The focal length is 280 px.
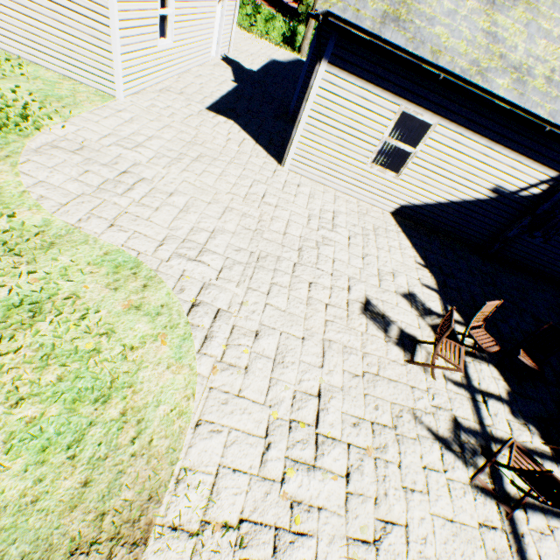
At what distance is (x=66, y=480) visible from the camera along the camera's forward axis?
266 cm

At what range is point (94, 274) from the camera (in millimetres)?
4117

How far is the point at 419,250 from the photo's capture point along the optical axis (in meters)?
7.72

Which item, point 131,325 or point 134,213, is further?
point 134,213

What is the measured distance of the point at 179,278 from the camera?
4547 millimetres

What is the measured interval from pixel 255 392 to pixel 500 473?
12.8 ft

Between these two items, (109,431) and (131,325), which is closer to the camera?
(109,431)

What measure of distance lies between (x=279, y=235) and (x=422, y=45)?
4.90 meters

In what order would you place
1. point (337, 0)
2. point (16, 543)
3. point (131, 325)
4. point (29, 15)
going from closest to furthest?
point (16, 543) → point (131, 325) → point (29, 15) → point (337, 0)

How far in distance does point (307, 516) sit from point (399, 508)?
1228mm

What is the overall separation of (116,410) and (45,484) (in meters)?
0.77

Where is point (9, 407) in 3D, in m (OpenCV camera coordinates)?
(-2.74, 1.29, 2.83)

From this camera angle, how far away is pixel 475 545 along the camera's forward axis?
345 centimetres

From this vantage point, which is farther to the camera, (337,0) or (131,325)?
(337,0)

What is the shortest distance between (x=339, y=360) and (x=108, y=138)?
6891 mm

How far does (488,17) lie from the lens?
19.9ft

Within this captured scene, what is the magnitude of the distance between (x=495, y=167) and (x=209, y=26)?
11.8m

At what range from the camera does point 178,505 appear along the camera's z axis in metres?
2.80

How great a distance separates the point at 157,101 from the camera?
27.4ft

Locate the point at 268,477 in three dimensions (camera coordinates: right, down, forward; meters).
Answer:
(-0.14, 2.26, 3.20)

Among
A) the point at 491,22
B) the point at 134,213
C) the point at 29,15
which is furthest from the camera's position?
the point at 29,15

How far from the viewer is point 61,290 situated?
3.81m

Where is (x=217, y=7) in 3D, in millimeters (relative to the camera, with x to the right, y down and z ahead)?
(-2526, -11004, 11305)
